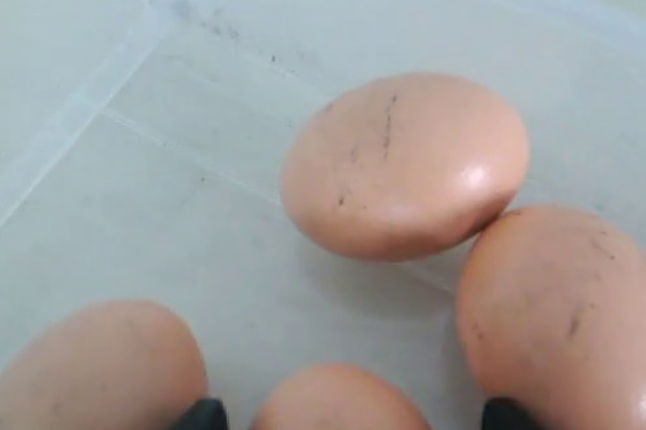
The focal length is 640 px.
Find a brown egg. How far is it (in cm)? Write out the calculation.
Pixel: (410, 163)
Edge pixels: (281, 191), (527, 142)
Span in the image = √((527 - 281)² + (191 - 142)²) = 251 px
True span ≈ 5.5 cm
Distance from the camera = focal length × true span / span in the image = 640 × 5.5 / 251 = 14.0 cm
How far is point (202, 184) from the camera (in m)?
0.19
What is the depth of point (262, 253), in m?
0.18
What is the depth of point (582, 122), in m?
0.19
